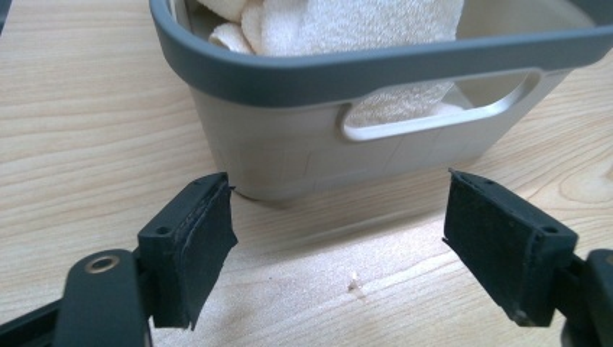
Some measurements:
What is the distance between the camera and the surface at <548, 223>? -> about 69mm
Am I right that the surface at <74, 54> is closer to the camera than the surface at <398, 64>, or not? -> no
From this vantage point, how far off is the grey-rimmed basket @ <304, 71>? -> about 86mm
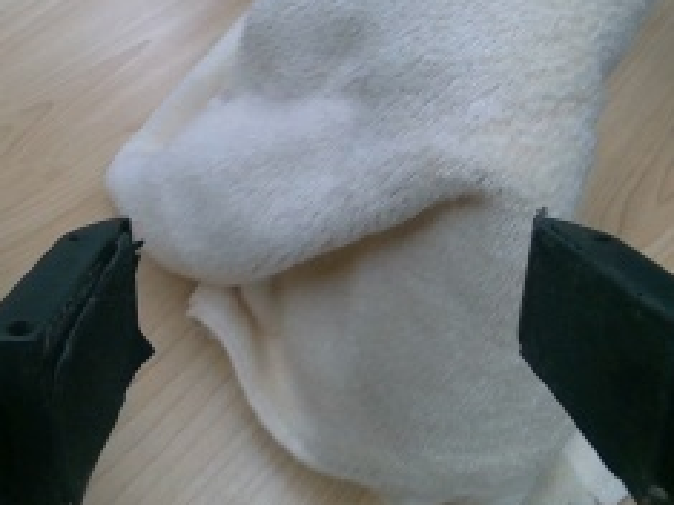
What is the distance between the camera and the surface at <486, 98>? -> about 170mm
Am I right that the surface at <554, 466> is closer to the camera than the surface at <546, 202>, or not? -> no
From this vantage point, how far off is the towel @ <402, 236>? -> about 188mm
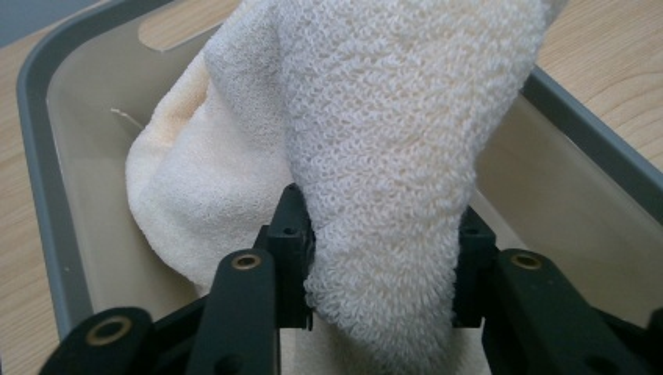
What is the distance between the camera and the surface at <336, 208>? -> about 79mm
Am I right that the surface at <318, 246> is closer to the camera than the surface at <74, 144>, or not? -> yes
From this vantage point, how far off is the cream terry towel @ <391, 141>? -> about 74mm
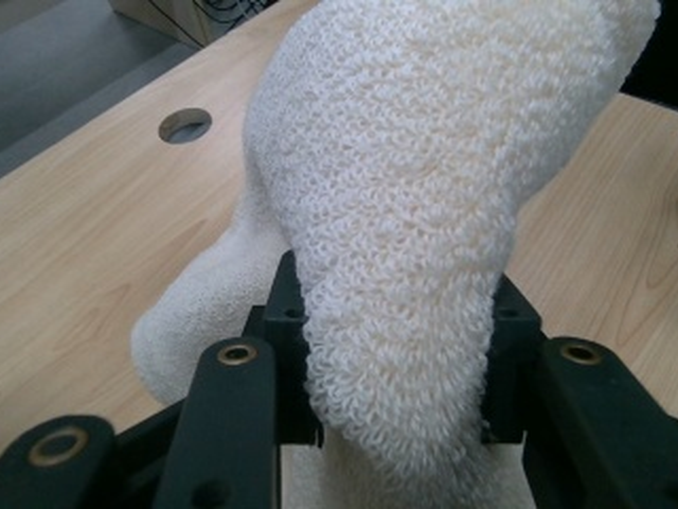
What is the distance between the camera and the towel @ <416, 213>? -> about 78mm
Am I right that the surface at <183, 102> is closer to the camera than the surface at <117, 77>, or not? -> yes
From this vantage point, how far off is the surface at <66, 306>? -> about 311mm
